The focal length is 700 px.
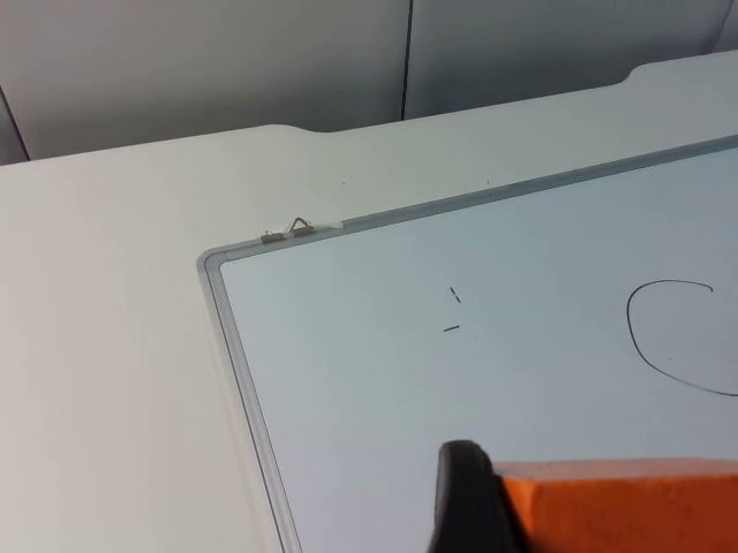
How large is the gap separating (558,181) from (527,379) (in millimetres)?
238

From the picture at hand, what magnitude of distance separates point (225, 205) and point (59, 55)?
21.4cm

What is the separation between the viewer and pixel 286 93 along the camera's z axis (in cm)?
74.6

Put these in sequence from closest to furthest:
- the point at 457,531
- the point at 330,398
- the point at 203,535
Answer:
the point at 457,531 → the point at 203,535 → the point at 330,398

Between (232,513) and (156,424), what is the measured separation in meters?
0.09

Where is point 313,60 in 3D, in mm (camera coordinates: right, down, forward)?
(-61, -234, 726)

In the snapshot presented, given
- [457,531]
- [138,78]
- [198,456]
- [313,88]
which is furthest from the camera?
[313,88]

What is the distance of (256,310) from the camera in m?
0.54

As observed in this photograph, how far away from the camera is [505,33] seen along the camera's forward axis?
76.7cm

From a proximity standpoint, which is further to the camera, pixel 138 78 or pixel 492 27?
pixel 492 27

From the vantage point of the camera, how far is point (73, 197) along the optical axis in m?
0.62

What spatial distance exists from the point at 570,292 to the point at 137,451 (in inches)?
13.26

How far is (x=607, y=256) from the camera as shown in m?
0.59

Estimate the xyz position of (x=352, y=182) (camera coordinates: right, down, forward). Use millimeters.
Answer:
(-19, -99, 655)

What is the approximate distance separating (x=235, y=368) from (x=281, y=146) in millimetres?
273

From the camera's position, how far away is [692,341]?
52.4cm

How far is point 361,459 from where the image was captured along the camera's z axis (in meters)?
0.45

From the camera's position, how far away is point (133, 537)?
1.369 feet

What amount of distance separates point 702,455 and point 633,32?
54.7 centimetres

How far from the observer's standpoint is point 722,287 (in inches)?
22.21

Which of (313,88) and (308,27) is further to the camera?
(313,88)

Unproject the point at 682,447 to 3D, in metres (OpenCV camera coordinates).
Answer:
(0.202, 0.103, 0.465)

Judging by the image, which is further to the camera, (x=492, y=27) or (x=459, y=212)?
(x=492, y=27)
